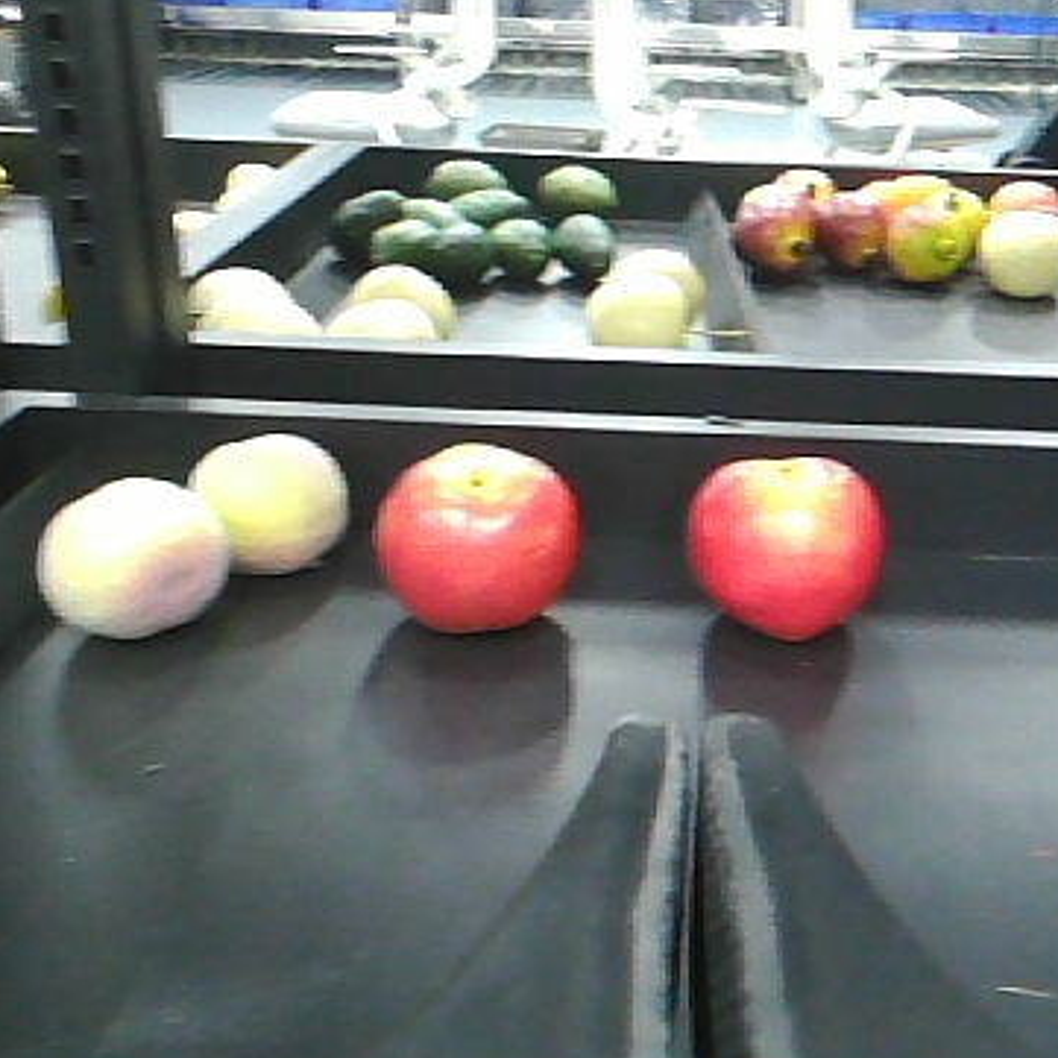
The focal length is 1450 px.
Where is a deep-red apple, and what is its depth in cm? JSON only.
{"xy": [786, 531], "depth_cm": 70.2}
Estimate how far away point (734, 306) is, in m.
1.149
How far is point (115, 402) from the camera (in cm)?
82.8
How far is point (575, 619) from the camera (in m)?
0.751
